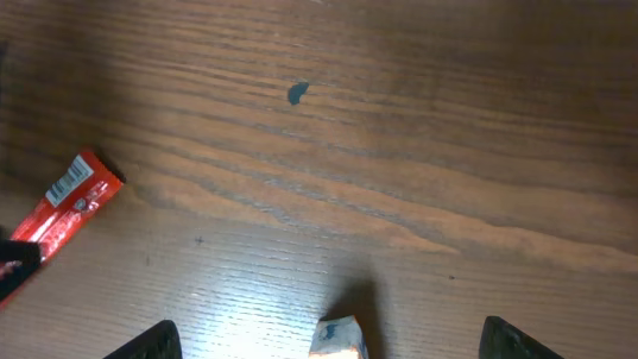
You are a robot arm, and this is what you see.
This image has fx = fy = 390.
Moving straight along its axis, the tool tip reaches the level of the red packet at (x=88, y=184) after 0.16m.
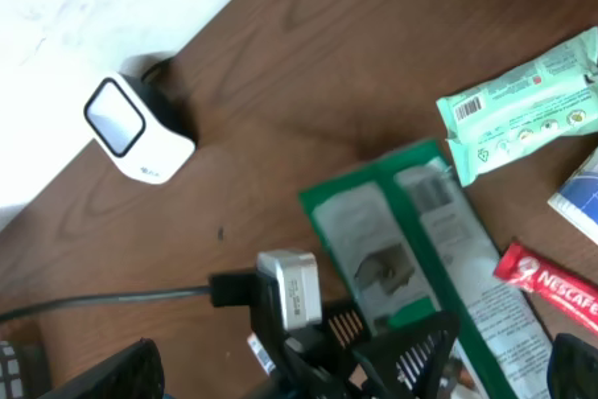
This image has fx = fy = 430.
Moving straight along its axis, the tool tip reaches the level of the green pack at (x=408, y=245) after 0.27m.
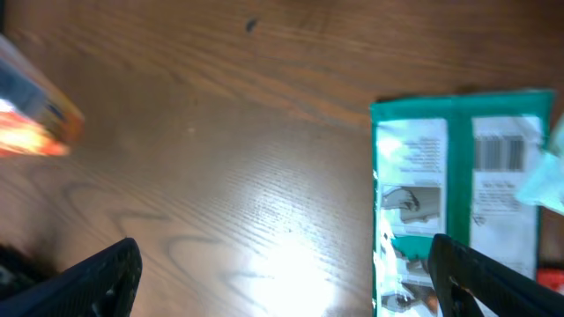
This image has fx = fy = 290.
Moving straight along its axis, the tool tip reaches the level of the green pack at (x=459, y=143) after 0.16m.
